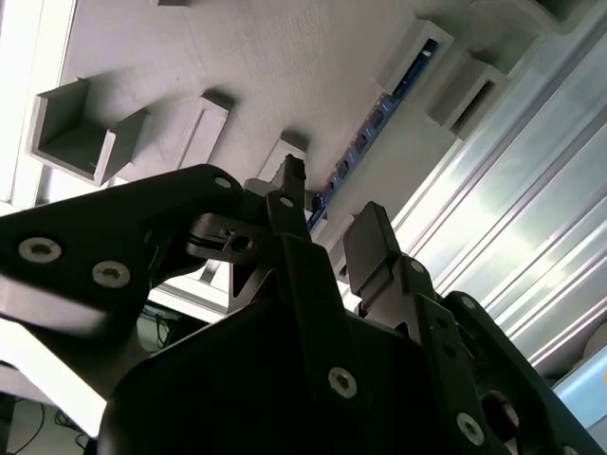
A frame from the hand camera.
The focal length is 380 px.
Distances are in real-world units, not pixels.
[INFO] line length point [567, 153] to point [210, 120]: 0.214 metres
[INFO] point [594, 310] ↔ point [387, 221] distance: 0.258 metres
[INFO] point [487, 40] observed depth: 0.189 metres
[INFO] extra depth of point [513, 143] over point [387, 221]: 0.084 metres
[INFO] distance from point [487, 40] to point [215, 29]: 0.138 metres
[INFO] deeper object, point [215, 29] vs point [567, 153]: point [567, 153]
